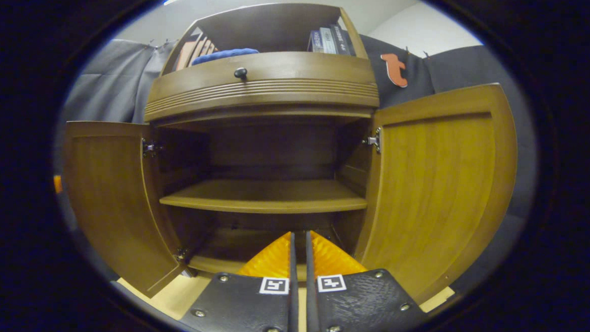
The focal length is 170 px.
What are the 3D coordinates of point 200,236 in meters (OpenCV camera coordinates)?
(-0.364, 0.305, 0.484)

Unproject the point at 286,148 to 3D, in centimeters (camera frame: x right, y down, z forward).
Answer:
(-3.2, -7.0, 57.4)

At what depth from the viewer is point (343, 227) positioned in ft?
1.71

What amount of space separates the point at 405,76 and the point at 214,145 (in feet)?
3.66

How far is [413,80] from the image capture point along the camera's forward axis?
657 mm

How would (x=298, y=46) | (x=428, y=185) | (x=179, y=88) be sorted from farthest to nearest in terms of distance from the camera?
(x=298, y=46)
(x=179, y=88)
(x=428, y=185)

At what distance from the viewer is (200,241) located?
1.547 feet

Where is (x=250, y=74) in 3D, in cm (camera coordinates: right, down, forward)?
(-8.2, -19.3, 24.7)

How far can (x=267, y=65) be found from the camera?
0.809 feet

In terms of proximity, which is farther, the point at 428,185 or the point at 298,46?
the point at 298,46

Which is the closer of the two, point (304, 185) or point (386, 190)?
point (386, 190)

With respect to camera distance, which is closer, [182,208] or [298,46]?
[182,208]

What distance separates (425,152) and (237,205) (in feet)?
1.22

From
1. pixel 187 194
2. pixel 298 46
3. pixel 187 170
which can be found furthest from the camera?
pixel 298 46

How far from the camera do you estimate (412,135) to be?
190mm

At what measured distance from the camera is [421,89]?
2.151 ft

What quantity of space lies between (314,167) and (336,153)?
0.10m

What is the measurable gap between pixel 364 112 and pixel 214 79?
0.30 metres

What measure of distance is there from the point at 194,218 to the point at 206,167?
0.23m

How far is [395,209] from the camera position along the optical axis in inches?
9.17

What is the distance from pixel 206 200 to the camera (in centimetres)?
34.4

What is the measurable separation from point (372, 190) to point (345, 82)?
25.7 centimetres

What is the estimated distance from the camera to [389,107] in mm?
230
